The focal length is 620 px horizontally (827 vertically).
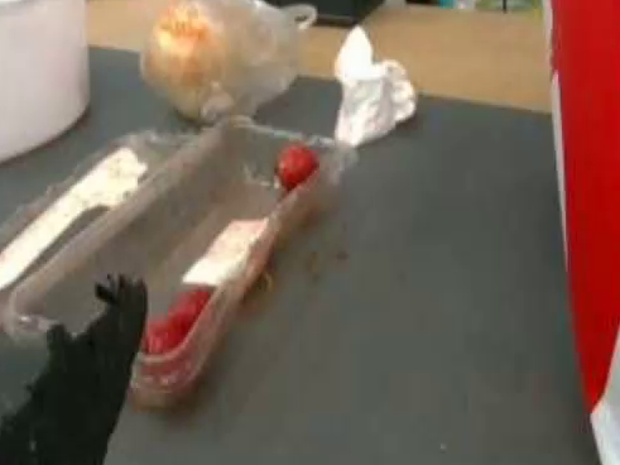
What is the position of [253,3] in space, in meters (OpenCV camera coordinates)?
(-0.045, -0.138, 0.513)

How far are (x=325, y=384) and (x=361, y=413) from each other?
0.077ft

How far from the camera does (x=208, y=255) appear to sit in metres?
0.360

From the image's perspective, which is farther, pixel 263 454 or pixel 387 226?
pixel 387 226

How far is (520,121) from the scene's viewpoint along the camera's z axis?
19.34 inches

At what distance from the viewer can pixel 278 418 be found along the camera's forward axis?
10.78 inches

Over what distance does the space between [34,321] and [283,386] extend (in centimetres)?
11.7

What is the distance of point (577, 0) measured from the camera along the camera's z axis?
0.650 ft

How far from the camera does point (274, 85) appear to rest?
0.521m

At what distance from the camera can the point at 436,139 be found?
1.560ft

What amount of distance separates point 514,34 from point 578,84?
1.626 feet

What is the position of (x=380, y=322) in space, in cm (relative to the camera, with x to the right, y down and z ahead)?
(3.7, 3.5, 31.6)

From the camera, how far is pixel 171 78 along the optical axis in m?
0.509

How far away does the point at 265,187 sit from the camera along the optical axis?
1.412 ft

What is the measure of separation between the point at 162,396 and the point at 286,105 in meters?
0.301

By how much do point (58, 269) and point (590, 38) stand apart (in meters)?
0.255

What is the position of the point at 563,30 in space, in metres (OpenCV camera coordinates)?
(0.089, -0.053, 0.212)

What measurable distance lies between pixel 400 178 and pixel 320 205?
0.236 ft

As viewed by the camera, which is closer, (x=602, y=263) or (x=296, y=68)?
(x=602, y=263)

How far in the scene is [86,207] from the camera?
1.308 feet

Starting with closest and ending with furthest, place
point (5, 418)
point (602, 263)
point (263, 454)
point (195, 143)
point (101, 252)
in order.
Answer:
point (5, 418), point (602, 263), point (263, 454), point (101, 252), point (195, 143)

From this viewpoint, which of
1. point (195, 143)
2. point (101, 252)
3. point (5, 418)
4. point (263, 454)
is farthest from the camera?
point (195, 143)

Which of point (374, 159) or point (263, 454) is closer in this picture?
point (263, 454)
